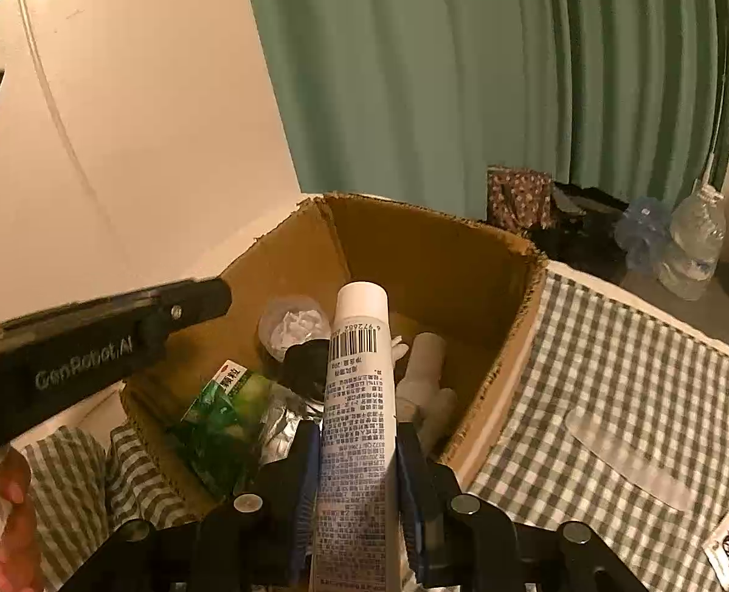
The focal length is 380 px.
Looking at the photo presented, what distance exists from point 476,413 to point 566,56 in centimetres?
180.6

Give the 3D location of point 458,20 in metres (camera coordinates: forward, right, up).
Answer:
(0.806, 0.258, 0.769)

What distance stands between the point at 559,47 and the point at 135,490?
1984 millimetres

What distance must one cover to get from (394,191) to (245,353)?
2.206ft

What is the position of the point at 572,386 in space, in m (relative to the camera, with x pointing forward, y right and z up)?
(0.295, 0.189, -0.077)

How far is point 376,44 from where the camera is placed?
0.658 metres

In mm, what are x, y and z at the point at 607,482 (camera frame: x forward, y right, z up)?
(225, 195, -142)

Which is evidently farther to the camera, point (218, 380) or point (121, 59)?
point (121, 59)

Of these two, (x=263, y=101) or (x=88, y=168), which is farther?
(x=263, y=101)

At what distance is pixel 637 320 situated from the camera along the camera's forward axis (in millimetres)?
313

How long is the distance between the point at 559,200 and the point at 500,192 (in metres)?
0.331

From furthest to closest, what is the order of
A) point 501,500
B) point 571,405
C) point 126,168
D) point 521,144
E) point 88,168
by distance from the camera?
point 521,144, point 126,168, point 88,168, point 571,405, point 501,500

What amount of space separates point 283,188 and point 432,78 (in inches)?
20.69

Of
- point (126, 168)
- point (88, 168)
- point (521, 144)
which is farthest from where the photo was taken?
point (521, 144)

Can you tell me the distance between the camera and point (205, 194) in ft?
1.577

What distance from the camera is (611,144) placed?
1.409 metres

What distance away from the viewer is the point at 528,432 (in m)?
0.277

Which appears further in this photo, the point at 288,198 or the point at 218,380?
the point at 288,198

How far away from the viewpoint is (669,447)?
22.6 centimetres

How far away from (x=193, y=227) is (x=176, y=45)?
0.857 ft

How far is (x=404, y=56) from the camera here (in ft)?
2.355

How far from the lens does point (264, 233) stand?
0.548 m

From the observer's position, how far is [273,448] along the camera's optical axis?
219 millimetres
